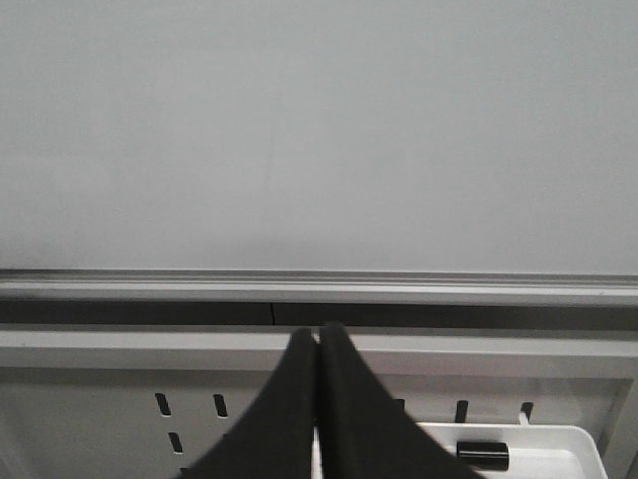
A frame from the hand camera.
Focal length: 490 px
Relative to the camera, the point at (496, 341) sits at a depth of 29 centimeters.
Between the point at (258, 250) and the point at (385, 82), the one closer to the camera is the point at (385, 82).
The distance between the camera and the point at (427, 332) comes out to 30 centimeters.
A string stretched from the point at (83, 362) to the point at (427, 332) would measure 21 centimeters.
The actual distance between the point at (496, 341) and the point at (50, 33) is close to 27 centimeters.
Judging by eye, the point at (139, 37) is 21 centimeters from the camera.
